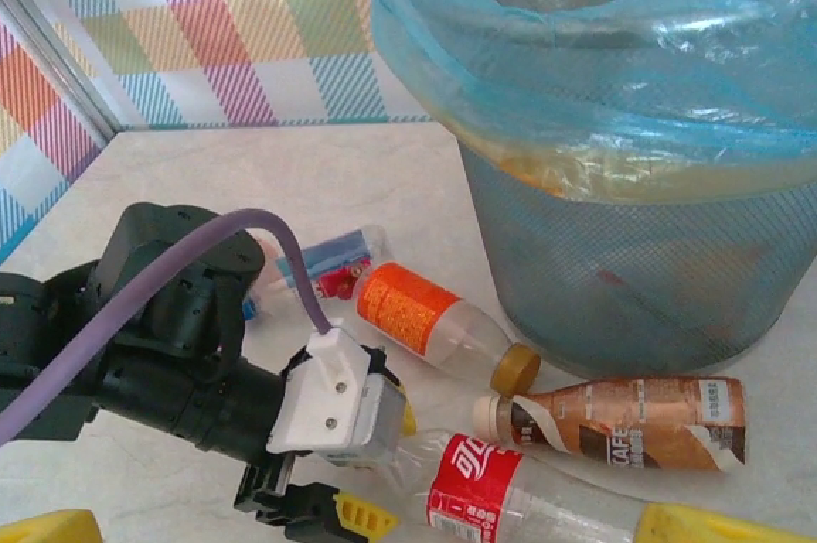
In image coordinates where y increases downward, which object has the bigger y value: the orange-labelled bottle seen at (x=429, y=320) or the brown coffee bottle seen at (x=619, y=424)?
the brown coffee bottle

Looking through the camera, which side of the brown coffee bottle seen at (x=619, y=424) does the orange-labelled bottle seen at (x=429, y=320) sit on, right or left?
left

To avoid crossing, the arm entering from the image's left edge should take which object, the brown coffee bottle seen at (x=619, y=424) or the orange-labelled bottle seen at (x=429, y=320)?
the orange-labelled bottle

